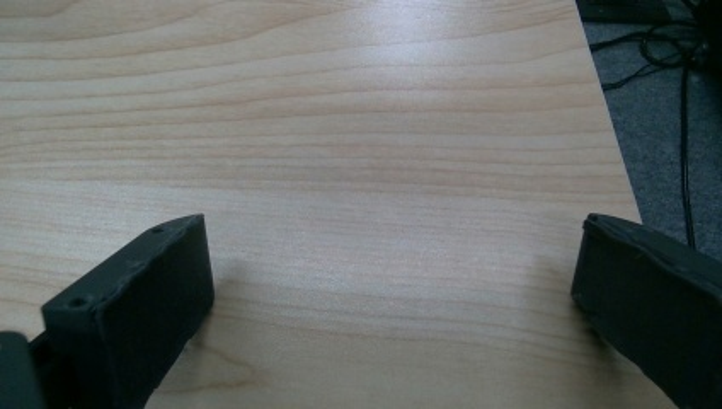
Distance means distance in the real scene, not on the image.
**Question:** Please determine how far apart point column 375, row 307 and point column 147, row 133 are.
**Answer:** 9.2 centimetres.

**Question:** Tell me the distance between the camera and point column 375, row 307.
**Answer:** 9.4 centimetres.

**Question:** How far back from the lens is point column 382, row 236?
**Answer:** 10.3 centimetres.

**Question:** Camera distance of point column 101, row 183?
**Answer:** 11.2 centimetres.

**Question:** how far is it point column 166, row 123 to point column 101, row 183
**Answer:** 2.7 centimetres.

